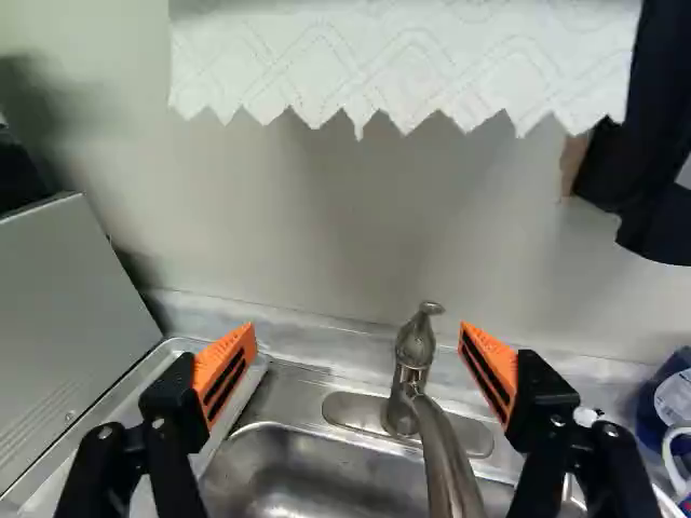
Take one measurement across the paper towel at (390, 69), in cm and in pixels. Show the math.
True size ≈ 19.7 cm
Endpoints: (172, 69), (627, 69)
Size in the image = 627 - 172 = 455 px
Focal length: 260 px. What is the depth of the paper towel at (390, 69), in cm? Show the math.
Distance = focal length × true size / size in the image = 260 × 19.7 / 455 = 11.3 cm
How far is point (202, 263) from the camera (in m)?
0.469
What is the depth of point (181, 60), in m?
0.122
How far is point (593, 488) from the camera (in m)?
0.095
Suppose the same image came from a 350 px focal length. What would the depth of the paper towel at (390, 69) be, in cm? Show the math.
Distance = focal length × true size / size in the image = 350 × 19.7 / 455 = 15.2 cm
